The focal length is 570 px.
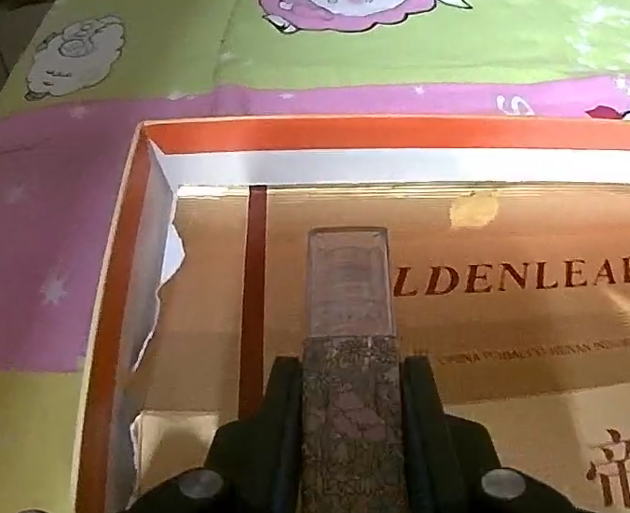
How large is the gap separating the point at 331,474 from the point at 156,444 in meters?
0.065

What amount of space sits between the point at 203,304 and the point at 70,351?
45 mm

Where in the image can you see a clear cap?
(347, 283)

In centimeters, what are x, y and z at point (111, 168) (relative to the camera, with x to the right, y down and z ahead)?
(-7.8, -3.3, 20.8)

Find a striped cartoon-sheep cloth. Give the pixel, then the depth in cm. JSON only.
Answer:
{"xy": [416, 11], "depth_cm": 27.8}

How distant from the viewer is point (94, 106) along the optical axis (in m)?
0.230

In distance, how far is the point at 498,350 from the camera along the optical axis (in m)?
0.161

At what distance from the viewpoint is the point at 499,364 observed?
0.158 metres

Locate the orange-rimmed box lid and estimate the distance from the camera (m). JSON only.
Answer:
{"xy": [483, 133], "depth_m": 0.182}

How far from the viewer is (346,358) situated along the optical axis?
11.3 cm

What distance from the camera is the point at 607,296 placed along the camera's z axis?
0.563ft

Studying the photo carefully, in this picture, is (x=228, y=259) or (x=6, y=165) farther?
(x=6, y=165)

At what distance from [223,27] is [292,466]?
0.235 metres

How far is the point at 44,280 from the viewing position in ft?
0.582

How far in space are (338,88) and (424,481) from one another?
18.8 centimetres

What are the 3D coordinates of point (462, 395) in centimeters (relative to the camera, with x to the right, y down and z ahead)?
(4.0, 3.9, 15.2)

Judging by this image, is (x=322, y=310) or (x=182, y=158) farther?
(x=182, y=158)

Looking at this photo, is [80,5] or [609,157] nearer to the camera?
[609,157]

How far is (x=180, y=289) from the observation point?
17.6 cm

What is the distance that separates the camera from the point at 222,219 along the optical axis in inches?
7.53
